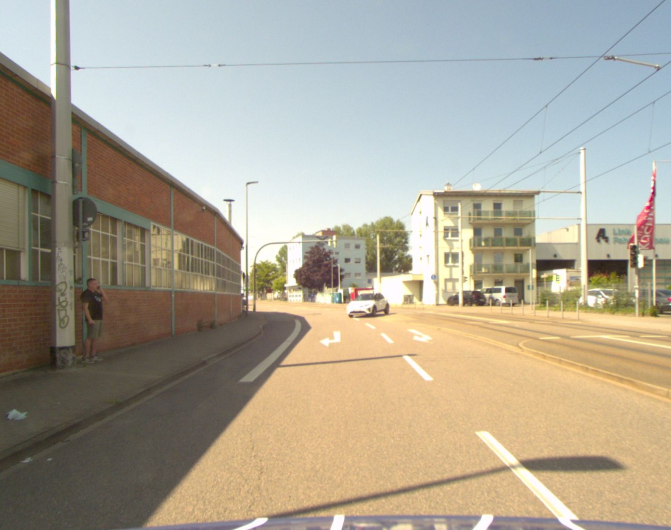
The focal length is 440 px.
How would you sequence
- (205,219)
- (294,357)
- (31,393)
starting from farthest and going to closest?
1. (205,219)
2. (294,357)
3. (31,393)

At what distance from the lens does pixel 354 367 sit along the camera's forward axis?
31.8ft

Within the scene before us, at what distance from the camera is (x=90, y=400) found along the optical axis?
260 inches

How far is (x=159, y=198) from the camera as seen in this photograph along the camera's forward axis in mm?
13856

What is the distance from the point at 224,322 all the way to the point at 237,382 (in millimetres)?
13606

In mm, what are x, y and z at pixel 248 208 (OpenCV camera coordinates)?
(-6027, -3839, 30950)

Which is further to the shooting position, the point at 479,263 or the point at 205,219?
the point at 479,263

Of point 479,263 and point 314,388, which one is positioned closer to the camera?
point 314,388

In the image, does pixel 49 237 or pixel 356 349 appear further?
pixel 356 349

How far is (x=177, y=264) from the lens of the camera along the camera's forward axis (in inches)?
673

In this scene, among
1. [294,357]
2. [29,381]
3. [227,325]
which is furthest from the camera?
[227,325]

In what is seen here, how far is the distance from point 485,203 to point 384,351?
127ft

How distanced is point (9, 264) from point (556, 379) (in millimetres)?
10071

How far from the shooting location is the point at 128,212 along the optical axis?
11.8m

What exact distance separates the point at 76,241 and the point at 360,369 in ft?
22.1

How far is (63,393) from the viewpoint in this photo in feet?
22.8

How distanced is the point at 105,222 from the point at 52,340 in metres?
3.87

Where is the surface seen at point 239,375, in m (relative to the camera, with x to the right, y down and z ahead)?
(-2.01, 2.35, 9.10)

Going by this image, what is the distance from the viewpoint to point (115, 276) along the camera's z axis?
1115 cm

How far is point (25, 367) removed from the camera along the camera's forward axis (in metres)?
7.78

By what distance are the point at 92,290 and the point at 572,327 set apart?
17.0m

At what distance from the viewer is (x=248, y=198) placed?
31.0 m

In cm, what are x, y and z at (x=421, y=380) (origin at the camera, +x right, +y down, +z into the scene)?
(163, 218, 811)
